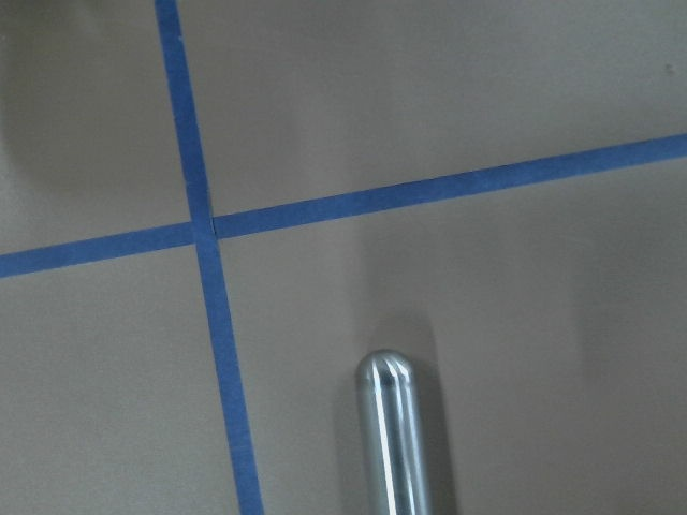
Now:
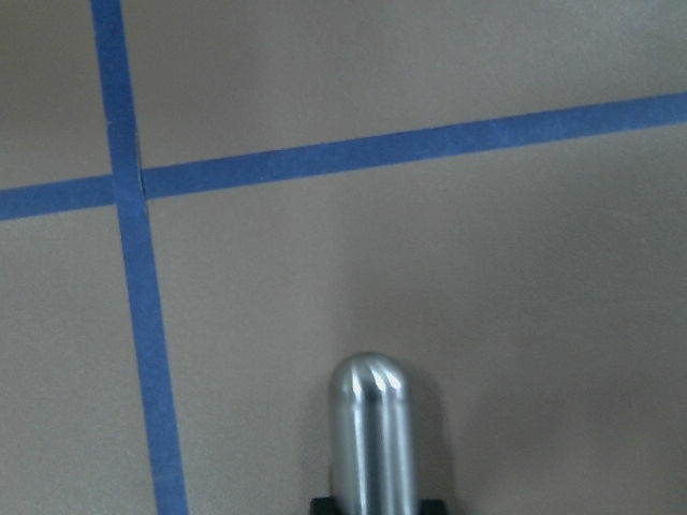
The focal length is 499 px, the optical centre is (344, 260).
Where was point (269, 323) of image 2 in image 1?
[313, 330]
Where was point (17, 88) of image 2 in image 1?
[117, 159]
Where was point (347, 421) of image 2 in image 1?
[370, 400]
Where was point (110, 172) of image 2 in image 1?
[189, 220]
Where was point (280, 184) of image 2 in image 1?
[317, 225]
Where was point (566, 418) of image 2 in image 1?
[539, 395]
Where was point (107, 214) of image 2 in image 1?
[189, 251]
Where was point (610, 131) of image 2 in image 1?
[566, 176]
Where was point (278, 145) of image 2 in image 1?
[315, 196]
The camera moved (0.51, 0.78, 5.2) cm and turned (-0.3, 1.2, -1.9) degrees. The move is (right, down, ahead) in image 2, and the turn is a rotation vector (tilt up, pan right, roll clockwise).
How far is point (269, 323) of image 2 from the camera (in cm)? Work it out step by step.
In image 1: (313, 330)
Lens distortion: small
With the camera's turn undone = (313, 330) rotated by (0.3, -1.2, 1.9) degrees = (300, 326)
Disparity in x = 300 - 269 = 31 px
Pixels from centre = 300 - 344 = -44 px
Depth = (focal length · move right - pixels from centre · move ahead) / disparity = (499 · 0.51 - (-44) · 5.2) / 31 = (254.49 - (-228.8)) / 31 = 483.29 / 31 = 15.6 cm
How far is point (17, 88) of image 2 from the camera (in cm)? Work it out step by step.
In image 1: (117, 159)
Lens distortion: small
With the camera's turn undone = (117, 159) rotated by (0.3, -1.2, 1.9) degrees = (108, 148)
Disparity in x = 108 - 17 = 91 px
Pixels from centre = 108 - 344 = -236 px
Depth = (focal length · move right - pixels from centre · move ahead) / disparity = (499 · 0.51 - (-236) · 5.2) / 91 = (254.49 - (-1227.2)) / 91 = 1481.69 / 91 = 16.3 cm
